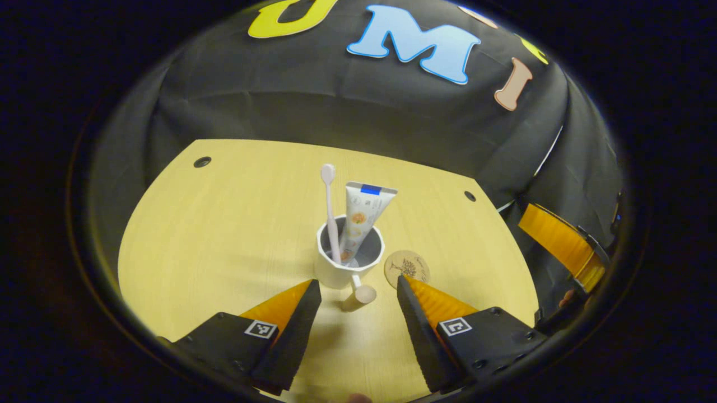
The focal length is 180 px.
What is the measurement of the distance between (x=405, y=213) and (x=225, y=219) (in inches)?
16.13

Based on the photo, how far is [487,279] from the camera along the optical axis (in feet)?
1.13

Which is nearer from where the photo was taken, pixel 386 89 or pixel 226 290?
pixel 226 290

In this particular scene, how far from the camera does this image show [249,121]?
45.8 cm

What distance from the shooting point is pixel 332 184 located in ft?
1.44

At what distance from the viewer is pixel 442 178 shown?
649 mm

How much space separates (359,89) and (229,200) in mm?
492

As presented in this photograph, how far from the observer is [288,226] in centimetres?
31.8

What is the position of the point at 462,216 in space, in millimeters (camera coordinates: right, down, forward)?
(331, 33, 502)

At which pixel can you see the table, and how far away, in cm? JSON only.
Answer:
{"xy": [224, 223], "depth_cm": 27.3}

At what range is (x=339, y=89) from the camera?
427 millimetres

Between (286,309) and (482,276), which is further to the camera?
(482,276)

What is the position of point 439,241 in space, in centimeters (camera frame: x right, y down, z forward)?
(19.6, 9.3, 39.9)

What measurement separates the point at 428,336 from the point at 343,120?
1.946 ft

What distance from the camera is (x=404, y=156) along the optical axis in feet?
2.01

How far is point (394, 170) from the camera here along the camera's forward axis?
0.58 metres

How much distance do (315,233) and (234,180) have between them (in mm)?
258

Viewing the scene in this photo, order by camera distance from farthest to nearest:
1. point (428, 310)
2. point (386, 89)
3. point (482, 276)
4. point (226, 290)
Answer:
point (386, 89), point (482, 276), point (226, 290), point (428, 310)

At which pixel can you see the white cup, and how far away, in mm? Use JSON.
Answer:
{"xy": [341, 268], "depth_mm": 186}
